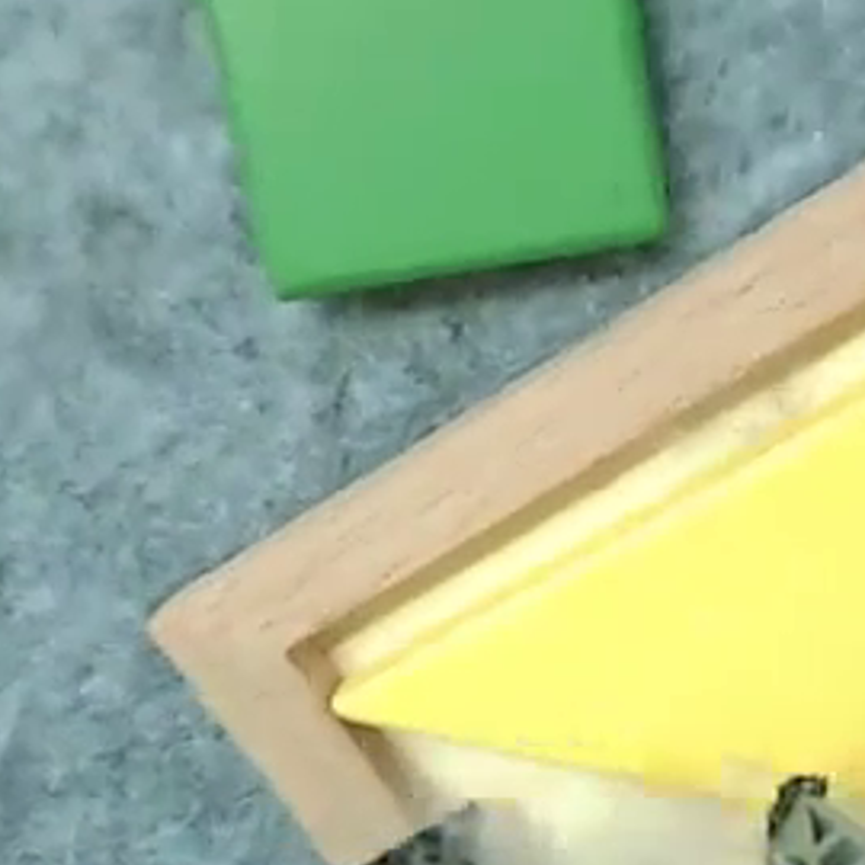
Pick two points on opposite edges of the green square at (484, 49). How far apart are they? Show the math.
Real size ≈ 3.5 cm
Edges: (225, 91), (645, 24)
Apparent size = sqrt((645 - 225)^2 + (91 - 24)^2) = 425 px
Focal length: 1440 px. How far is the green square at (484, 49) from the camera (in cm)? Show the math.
Distance = focal length * real size / apparent size = 1440 * 3.5 / 425 = 11.9 cm
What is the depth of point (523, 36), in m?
0.117
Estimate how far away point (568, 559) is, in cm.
13.5
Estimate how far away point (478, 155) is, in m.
0.121
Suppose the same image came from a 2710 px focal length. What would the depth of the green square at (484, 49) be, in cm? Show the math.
Distance = focal length * real size / apparent size = 2710 * 3.5 / 425 = 22.3 cm
